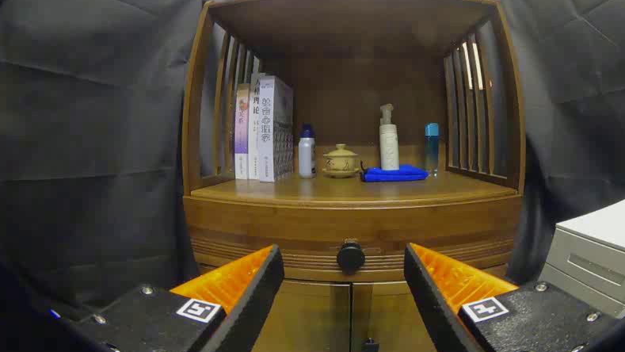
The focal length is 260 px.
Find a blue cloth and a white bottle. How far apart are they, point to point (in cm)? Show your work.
Blue cloth: pixel (408, 173), depth ≈ 52.9 cm
White bottle: pixel (386, 129), depth ≈ 62.0 cm
Difference in the image plane ≈ 11.3 cm
Depth difference = 62.0 − 52.9 = 9.1 cm
Straight-line distance = √(difference in the image plane² + depth difference²) = √(11.3² + 9.1²) = 14.5 cm
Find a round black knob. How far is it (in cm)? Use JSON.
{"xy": [352, 254], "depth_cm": 29.7}
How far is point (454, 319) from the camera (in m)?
0.061
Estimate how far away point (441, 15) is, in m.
0.433
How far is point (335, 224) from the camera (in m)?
0.338
